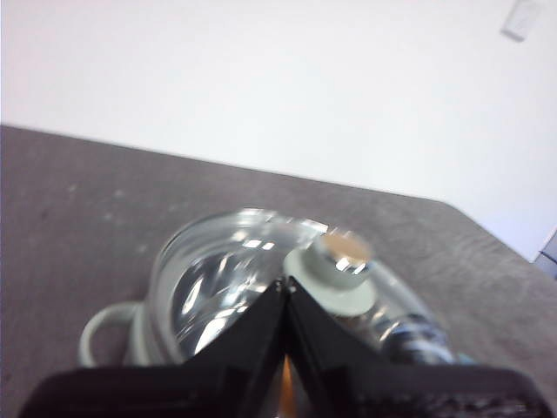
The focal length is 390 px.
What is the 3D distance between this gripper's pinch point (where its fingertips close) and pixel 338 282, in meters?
0.134

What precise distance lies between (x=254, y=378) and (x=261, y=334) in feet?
0.045

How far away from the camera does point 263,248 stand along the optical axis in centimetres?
37.0

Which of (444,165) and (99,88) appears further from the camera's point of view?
(444,165)

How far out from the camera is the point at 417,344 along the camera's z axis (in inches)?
11.05

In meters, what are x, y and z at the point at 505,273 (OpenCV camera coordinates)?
(0.493, 0.142, 0.889)

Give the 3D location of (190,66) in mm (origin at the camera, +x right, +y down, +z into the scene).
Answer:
(-181, -273, 756)

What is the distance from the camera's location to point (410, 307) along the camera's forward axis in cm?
32.7

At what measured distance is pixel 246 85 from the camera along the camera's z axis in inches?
32.07

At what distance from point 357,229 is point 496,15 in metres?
0.610

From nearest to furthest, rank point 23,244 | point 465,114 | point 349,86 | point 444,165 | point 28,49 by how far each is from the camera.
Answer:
point 23,244 → point 28,49 → point 349,86 → point 465,114 → point 444,165

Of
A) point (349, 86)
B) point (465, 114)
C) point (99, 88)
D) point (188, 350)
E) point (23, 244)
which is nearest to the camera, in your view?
point (188, 350)

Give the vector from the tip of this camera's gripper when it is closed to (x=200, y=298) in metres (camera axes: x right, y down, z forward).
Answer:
(-0.068, 0.045, 0.187)

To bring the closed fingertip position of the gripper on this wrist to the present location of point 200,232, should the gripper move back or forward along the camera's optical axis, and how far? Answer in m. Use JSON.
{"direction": "forward", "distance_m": 0.204}

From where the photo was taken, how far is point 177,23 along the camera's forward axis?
2.326ft

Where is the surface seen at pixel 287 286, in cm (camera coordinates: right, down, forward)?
(0.1, 2.4, 12.2)

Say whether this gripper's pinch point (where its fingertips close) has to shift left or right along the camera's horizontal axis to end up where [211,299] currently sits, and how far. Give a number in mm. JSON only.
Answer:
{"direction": "left", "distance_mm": 61}

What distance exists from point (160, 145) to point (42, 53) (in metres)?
0.251

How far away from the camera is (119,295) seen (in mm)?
439

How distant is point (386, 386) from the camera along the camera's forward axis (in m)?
0.054

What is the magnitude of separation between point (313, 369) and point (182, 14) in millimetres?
754

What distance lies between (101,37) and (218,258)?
541 millimetres

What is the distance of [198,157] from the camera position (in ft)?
2.826

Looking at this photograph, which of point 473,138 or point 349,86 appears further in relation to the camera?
point 473,138

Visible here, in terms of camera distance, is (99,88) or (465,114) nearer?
(99,88)

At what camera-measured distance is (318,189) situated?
0.948 metres

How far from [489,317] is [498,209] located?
76.2 centimetres
